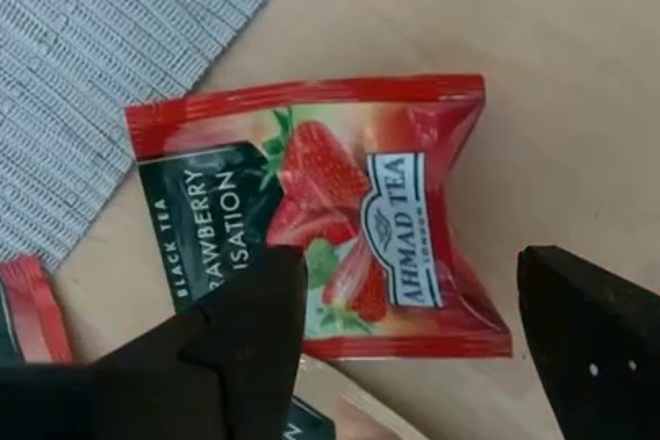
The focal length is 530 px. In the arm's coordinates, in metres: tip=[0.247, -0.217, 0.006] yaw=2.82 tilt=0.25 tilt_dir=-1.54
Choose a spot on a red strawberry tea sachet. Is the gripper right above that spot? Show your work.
Red strawberry tea sachet: at (318, 211)
Going straight down, the gripper lands at: (414, 250)
Gap right in the image ≈ -0.021 m
Gap up in the image ≈ 0.008 m
Image right, in the arm's axes = (cos(yaw), sin(yaw)) = (cos(2.82), sin(2.82)) = (-0.949, 0.316)
Image up, in the arm's axes = (-sin(yaw), cos(yaw)) = (-0.316, -0.949)
Move = gap right × image right + gap up × image up = -0.021 × (-0.949, 0.316) + 0.008 × (-0.316, -0.949) = (0.017, -0.014) m
New position = tip + move = (0.247, -0.217) + (0.017, -0.014) = (0.264, -0.231) m
Distance to move = √(0.017² + (-0.014)²) = 0.022 m
Lined up (within 0.02 m)? 0.022 ≥ 0.02, so no
